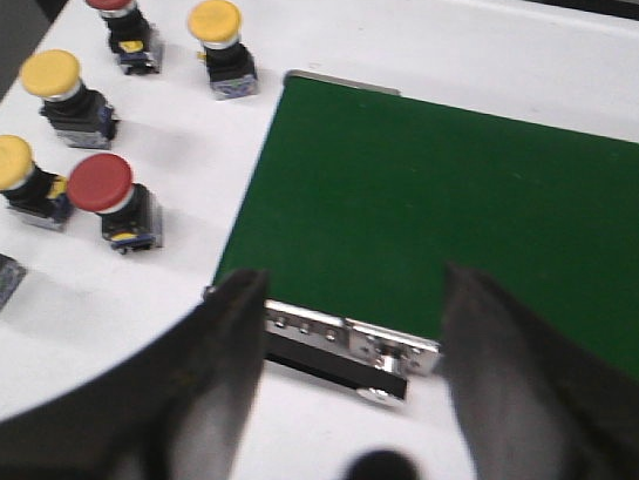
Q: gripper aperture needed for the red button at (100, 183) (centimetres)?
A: 3.7
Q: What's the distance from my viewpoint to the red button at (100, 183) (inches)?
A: 13.4
